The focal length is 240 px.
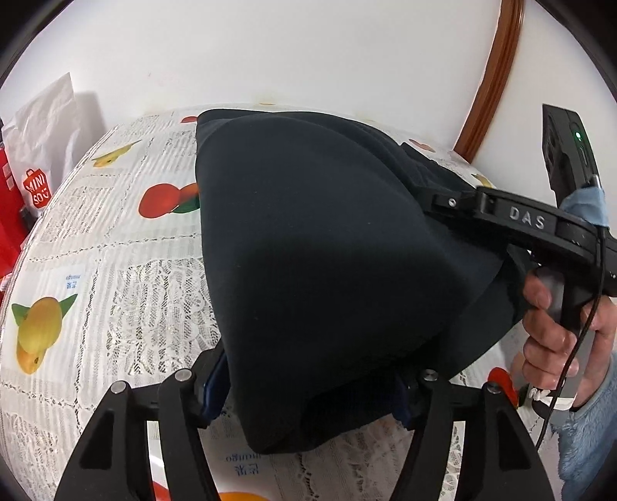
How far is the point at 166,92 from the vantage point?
1.074 ft

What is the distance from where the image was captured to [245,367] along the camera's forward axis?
0.07 metres

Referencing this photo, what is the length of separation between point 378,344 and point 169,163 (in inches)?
10.57

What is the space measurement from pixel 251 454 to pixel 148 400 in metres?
0.06

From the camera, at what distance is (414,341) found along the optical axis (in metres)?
0.09

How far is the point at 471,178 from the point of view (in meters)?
0.40

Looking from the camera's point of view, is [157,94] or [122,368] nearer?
[122,368]

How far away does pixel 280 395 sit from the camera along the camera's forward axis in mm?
77

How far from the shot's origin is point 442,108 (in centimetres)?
49.1

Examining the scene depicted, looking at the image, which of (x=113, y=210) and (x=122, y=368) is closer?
(x=122, y=368)

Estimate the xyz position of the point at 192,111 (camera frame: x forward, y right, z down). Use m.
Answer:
(0.344, -0.215, -0.298)

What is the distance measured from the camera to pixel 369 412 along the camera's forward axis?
0.10m

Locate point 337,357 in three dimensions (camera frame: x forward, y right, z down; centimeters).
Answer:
(8.1, 1.2, 3.3)

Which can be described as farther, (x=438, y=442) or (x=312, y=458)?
(x=312, y=458)

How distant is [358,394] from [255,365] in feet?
0.18

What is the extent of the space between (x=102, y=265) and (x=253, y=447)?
0.16m

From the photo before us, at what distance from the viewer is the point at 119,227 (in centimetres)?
15.1
